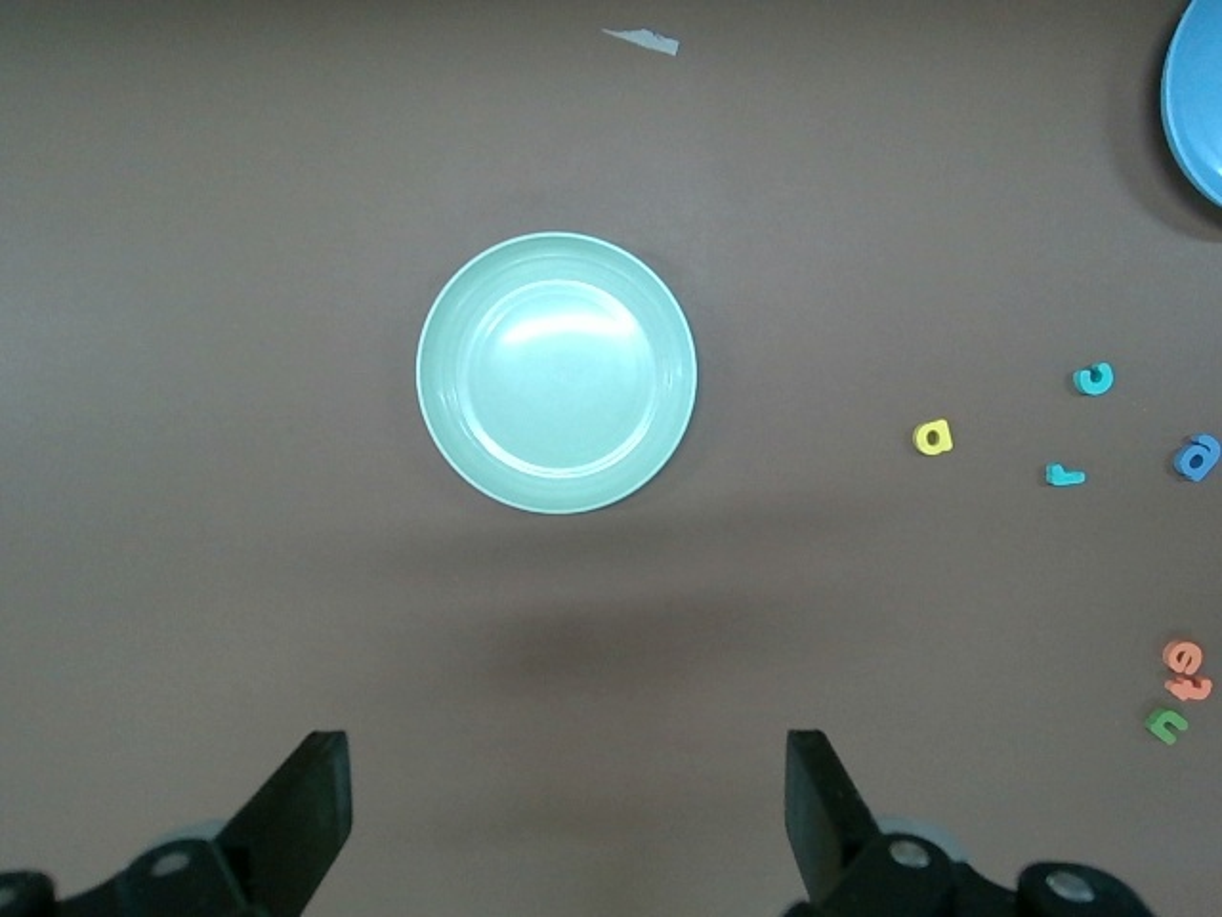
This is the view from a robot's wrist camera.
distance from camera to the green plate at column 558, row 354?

53.9 centimeters

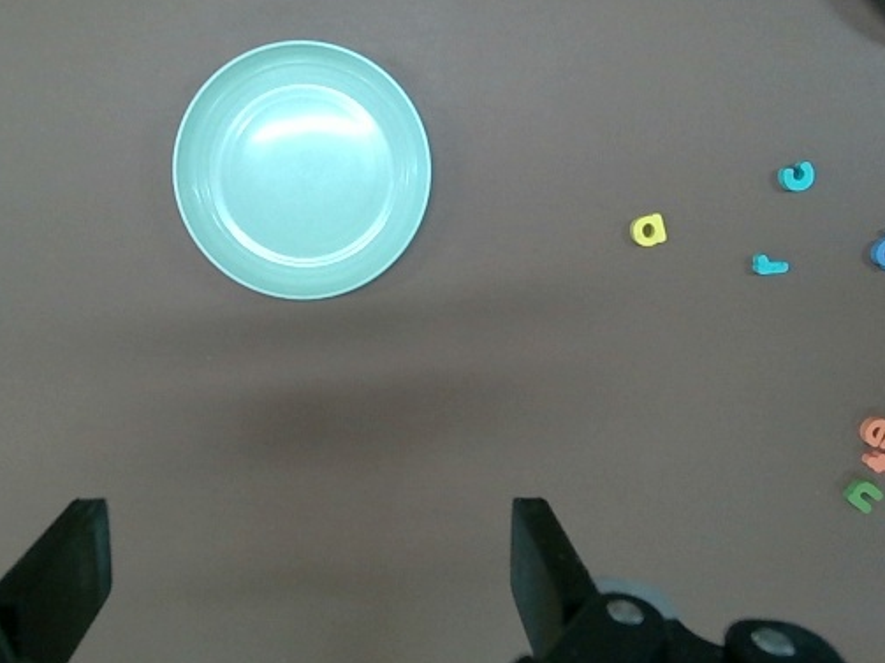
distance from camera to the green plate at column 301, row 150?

54.0 centimeters

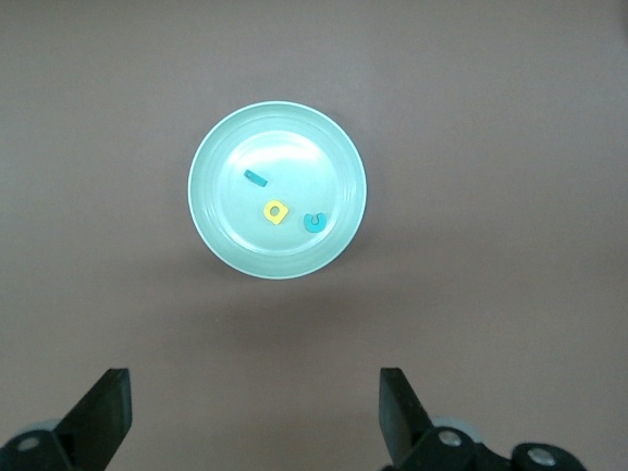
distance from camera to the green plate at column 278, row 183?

48.6 centimeters

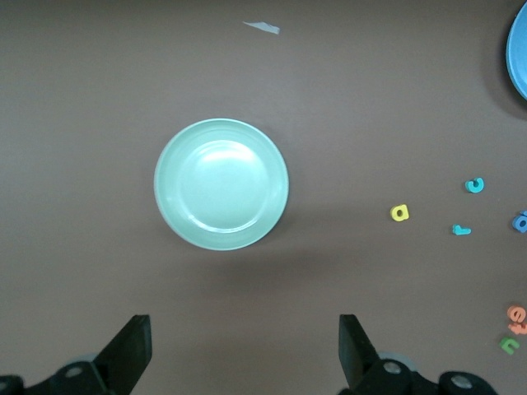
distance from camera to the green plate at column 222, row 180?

49.4 centimeters

